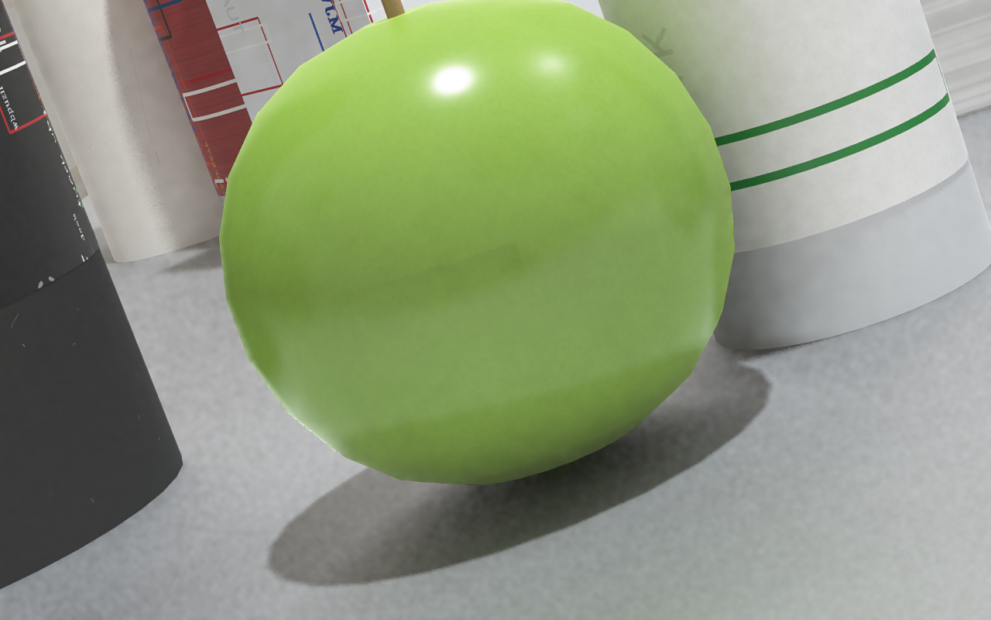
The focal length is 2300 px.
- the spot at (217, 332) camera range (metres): 0.518
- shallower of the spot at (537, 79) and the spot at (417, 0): spot at (537, 79)
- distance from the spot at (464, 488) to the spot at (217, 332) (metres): 0.208
